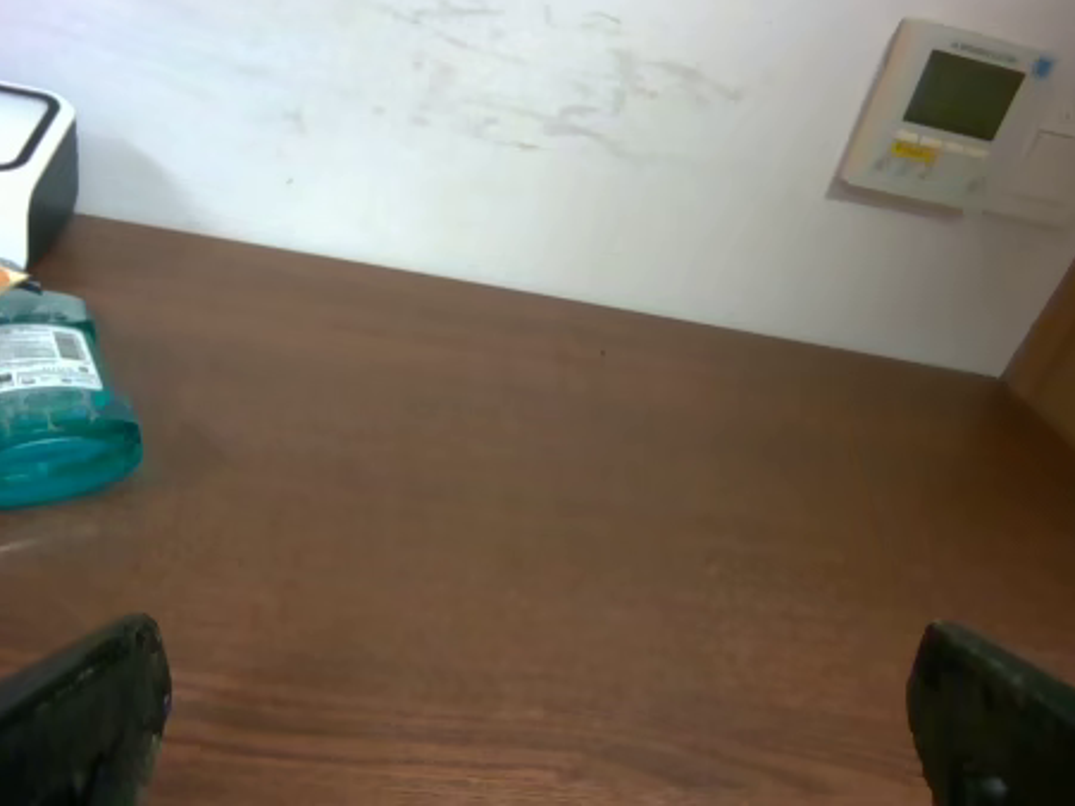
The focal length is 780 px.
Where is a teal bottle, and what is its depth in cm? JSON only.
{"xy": [32, 428], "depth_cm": 30.9}
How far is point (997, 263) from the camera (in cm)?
67.8
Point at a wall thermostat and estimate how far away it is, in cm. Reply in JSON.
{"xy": [968, 141], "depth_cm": 61.8}
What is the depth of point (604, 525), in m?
0.40
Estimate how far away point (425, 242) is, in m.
0.62
